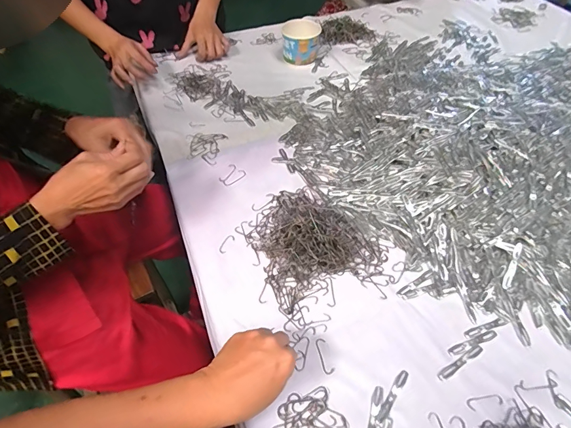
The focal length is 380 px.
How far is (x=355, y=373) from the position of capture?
0.44 metres

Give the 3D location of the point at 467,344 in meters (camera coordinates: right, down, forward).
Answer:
(0.226, 0.162, 0.468)

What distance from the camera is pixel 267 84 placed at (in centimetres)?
84.4

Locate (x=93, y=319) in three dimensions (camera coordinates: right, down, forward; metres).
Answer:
(-0.290, 0.159, 0.572)

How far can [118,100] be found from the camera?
105.9 centimetres

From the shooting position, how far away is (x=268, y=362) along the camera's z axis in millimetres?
366

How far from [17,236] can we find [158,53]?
66.4 cm

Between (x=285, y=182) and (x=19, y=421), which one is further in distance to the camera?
(x=285, y=182)

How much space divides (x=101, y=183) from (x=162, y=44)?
2.136 feet

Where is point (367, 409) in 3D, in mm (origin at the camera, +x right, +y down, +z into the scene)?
(92, 218, 421)

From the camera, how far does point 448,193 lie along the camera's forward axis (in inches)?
22.56

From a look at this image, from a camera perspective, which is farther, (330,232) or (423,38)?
(423,38)

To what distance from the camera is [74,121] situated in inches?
21.87

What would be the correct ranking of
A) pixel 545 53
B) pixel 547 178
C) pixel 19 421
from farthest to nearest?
pixel 545 53, pixel 547 178, pixel 19 421

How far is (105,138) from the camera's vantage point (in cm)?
54.8

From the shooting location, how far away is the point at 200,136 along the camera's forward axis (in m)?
0.72

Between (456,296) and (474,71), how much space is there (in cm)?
59.5

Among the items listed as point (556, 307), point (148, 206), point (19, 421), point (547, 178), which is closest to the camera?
point (19, 421)

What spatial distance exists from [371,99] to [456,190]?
30.6 cm

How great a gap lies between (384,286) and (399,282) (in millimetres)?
23

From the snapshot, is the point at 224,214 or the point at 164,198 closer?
the point at 224,214

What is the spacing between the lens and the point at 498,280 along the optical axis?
0.51 meters

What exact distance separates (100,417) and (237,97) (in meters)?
0.65
